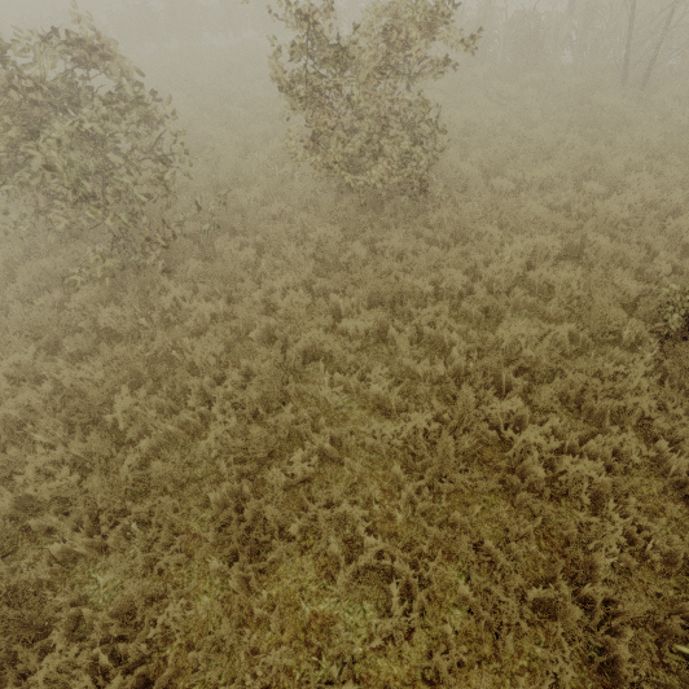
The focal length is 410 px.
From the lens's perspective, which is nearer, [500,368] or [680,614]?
[680,614]

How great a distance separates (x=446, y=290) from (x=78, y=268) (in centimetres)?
629

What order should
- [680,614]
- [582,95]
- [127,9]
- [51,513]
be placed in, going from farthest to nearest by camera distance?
[127,9] > [582,95] > [51,513] > [680,614]

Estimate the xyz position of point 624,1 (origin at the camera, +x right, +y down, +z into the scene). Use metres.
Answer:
(7.52, -9.18, 10.46)

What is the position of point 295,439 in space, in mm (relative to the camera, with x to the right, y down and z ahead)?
(-609, 1217, 5404)

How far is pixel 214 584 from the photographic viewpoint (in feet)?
14.4

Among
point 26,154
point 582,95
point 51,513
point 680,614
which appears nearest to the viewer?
point 680,614

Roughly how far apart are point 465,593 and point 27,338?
6.94 metres

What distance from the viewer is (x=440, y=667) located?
358cm

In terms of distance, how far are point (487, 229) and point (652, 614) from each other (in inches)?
236

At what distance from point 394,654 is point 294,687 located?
0.91 m

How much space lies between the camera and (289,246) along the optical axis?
23.5 feet

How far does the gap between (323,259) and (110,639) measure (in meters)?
5.90

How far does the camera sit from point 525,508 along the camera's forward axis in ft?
14.8

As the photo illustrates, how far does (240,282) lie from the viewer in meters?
7.20

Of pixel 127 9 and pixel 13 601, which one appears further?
pixel 127 9

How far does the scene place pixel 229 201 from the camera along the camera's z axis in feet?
31.1

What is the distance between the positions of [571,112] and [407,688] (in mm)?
13173

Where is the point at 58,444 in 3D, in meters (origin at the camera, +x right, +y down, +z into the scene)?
(-3.57, 1.25, 5.48)

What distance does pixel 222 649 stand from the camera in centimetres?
398

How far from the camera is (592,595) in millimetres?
3758

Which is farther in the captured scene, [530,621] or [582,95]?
[582,95]

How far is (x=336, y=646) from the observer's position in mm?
3672
